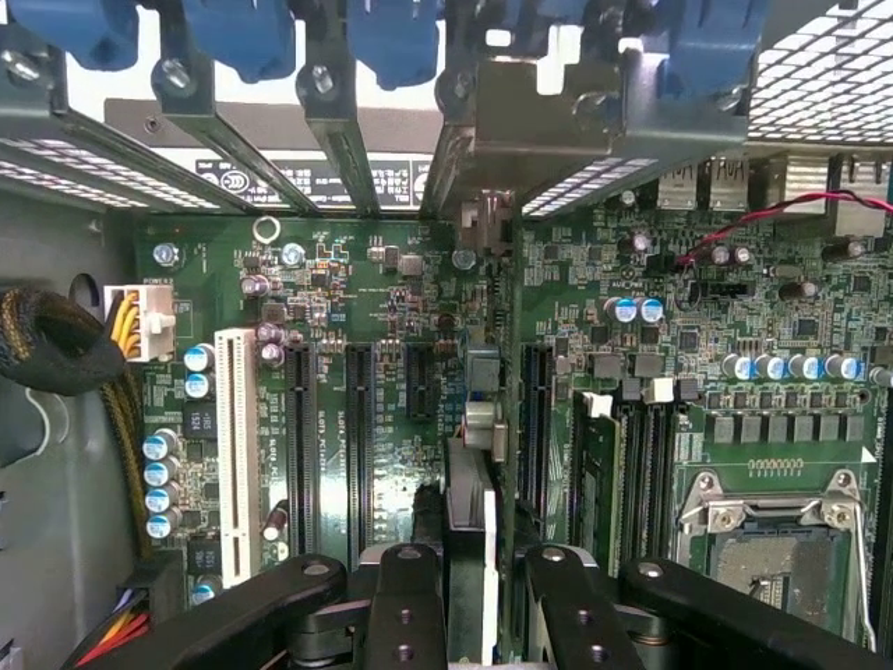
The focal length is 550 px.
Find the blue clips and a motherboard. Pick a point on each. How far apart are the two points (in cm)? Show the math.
Blue clips: pixel (398, 34), depth ~ 7.0 cm
Motherboard: pixel (350, 279), depth ~ 18.9 cm
Difference across the image ~ 3.2 cm
Depth difference = 18.9 - 7.0 = 11.9 cm
Distance = sqrt(difference across the image**2 + depth difference**2) = sqrt(3.2**2 + 11.9**2) = 12.3 cm
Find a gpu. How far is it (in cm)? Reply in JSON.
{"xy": [470, 504], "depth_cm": 13.3}
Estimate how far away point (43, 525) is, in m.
0.148
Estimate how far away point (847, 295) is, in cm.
20.4
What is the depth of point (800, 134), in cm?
15.3
